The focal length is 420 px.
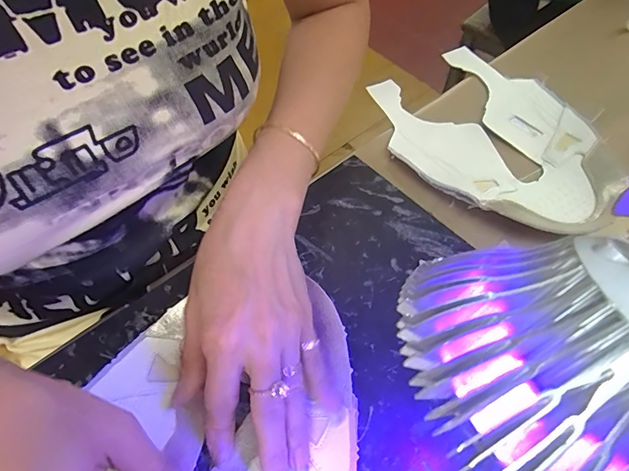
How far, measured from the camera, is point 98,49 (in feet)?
0.603

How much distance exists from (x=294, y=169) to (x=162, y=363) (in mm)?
151

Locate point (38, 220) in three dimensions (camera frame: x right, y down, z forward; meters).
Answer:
(-0.124, -0.007, 0.199)

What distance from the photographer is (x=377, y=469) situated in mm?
238

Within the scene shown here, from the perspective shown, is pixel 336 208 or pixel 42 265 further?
pixel 336 208

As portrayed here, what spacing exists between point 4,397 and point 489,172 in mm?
365

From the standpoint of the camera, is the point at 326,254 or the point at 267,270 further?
the point at 326,254

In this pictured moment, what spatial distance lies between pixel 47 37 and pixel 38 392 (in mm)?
151

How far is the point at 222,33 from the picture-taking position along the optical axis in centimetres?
21.2

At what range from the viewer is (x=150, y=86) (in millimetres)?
202

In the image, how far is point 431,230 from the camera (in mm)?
318

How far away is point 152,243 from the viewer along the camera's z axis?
1.012ft

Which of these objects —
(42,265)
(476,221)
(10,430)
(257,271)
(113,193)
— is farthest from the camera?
(476,221)

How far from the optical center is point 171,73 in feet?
0.673

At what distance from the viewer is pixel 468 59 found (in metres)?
0.445

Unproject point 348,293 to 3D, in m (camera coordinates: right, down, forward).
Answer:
(0.025, 0.042, 0.299)

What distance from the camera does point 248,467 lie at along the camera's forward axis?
24.4 cm

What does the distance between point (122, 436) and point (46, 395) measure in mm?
39

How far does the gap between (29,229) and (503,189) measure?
33.4cm

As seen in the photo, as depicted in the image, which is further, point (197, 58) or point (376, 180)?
point (376, 180)

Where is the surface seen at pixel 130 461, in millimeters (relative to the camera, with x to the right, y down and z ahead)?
(-88, 109, 208)

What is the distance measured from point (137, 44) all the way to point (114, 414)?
174mm

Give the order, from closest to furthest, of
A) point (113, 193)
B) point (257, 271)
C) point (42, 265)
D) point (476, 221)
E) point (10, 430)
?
1. point (10, 430)
2. point (113, 193)
3. point (257, 271)
4. point (42, 265)
5. point (476, 221)
